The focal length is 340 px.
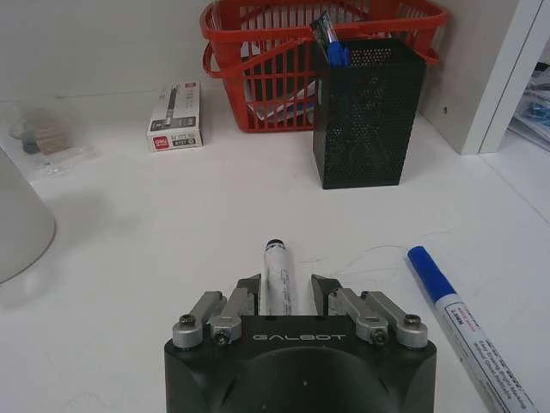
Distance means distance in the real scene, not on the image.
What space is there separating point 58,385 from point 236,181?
206 mm

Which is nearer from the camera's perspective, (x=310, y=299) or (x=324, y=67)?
(x=310, y=299)

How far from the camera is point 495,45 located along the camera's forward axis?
0.282 meters

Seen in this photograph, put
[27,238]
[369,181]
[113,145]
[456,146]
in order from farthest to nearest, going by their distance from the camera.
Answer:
[113,145] → [456,146] → [369,181] → [27,238]

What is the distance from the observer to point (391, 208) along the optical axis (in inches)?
11.31

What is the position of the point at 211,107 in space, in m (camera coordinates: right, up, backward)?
(-0.080, 0.138, -0.454)

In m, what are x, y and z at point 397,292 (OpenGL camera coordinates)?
(0.085, -0.055, -0.225)

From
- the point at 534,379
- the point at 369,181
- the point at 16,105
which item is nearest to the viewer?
the point at 534,379

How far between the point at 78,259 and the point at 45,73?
0.370 meters

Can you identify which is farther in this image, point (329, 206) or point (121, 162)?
point (121, 162)

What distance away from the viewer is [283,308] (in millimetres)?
206

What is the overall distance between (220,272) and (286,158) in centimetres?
15.5

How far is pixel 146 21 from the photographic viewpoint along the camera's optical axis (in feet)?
1.473

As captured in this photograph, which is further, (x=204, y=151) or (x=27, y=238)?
(x=204, y=151)

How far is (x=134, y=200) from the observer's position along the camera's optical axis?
12.25 inches

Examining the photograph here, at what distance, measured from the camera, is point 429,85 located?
38.9 centimetres

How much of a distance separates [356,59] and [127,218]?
24.8 centimetres

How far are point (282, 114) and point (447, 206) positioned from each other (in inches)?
7.72

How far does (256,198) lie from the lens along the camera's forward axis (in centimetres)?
30.5

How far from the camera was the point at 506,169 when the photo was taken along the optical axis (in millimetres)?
323

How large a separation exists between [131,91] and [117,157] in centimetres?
18.7

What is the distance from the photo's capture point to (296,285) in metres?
0.232

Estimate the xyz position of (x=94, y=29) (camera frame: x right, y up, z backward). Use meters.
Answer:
(-0.238, 0.243, -0.451)
